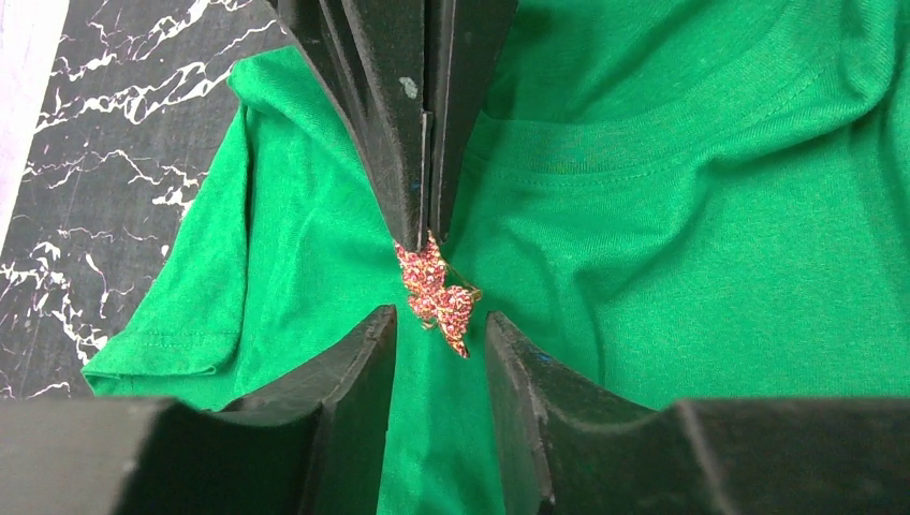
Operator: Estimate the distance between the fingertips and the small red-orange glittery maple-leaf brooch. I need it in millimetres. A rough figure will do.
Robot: 13 millimeters
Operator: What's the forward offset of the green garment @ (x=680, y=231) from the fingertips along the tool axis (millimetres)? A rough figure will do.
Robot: 17 millimeters
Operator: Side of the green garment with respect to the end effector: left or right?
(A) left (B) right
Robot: B
